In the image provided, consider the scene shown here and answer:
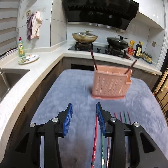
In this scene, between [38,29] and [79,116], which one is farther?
[38,29]

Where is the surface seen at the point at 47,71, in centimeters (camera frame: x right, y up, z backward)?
(-23.0, 7.6, -45.8)

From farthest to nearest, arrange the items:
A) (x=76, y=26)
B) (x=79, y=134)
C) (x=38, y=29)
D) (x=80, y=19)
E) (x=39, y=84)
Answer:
(x=76, y=26) > (x=80, y=19) > (x=38, y=29) > (x=39, y=84) > (x=79, y=134)

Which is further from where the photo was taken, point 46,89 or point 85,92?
point 46,89

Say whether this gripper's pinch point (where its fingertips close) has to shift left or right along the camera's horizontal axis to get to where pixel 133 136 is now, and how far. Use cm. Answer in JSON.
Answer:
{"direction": "right", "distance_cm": 4.5}

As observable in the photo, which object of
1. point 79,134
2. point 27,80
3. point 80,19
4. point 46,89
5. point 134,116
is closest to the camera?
point 79,134

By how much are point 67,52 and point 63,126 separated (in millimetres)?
758

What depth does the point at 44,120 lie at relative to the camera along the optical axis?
260 mm

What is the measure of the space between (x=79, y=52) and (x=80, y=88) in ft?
1.59

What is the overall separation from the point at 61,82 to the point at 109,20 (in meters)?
1.07

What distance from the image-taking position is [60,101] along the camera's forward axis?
34.9 centimetres

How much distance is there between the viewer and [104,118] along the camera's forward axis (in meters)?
0.08

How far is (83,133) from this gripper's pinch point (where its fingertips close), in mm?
177

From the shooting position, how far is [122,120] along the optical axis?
27.9 cm

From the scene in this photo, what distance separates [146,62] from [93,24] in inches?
38.71

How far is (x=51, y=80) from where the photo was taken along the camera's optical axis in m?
0.56

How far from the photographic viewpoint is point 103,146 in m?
0.20

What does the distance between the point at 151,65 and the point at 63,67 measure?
1263mm

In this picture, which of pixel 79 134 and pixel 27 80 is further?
pixel 27 80

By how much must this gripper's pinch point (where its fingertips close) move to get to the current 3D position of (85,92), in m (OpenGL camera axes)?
(0.006, -0.006, -0.279)

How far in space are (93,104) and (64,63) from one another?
0.60 metres

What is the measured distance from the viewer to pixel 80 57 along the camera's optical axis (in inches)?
28.94

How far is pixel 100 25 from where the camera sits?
36.24 inches

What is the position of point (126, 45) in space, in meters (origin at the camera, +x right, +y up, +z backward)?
(0.505, 0.462, -0.766)

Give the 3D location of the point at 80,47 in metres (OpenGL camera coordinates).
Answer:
(-0.046, 0.442, -0.888)

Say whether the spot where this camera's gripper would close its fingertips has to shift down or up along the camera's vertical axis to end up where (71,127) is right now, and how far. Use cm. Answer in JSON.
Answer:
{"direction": "down", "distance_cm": 12.3}

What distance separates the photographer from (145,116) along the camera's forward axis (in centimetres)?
28.5
